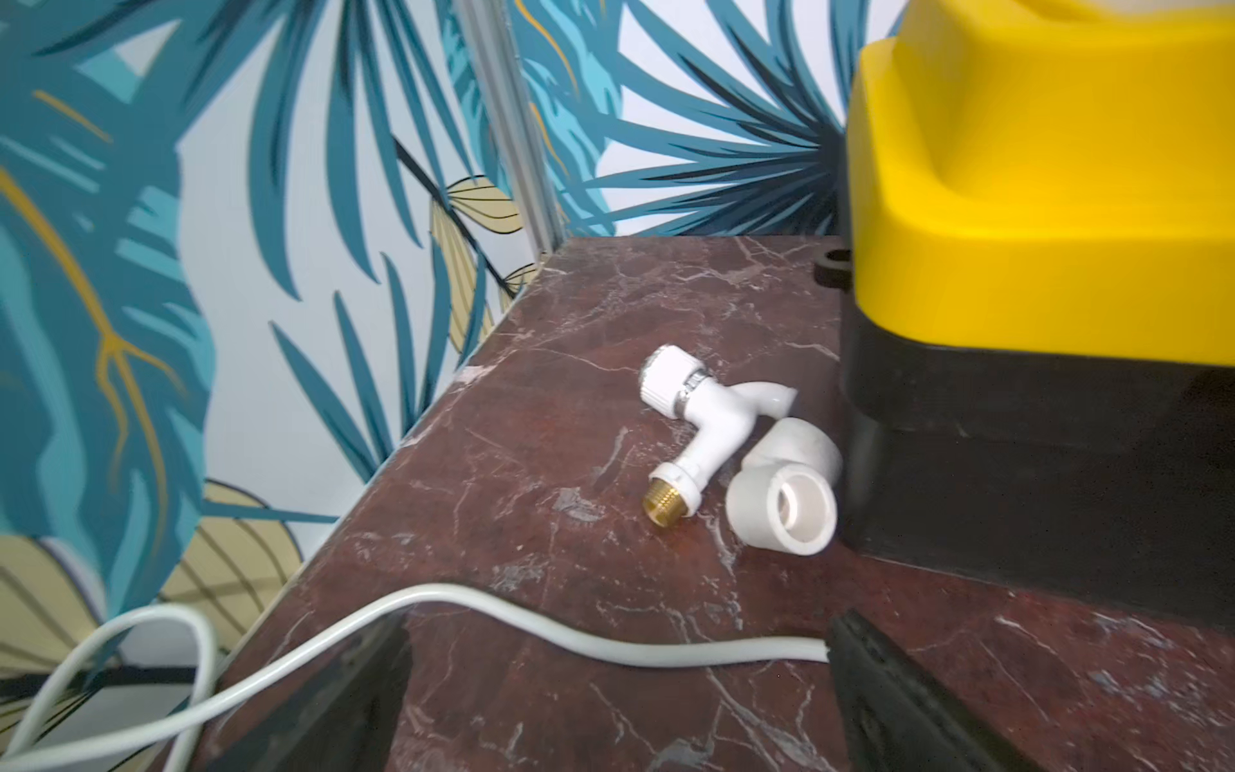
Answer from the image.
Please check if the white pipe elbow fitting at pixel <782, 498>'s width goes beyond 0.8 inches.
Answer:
Yes
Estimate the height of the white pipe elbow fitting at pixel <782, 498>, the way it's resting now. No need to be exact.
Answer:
I'd say 2 inches.
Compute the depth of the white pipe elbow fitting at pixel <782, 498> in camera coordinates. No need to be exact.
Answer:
It's roughly 7 inches from the lens.
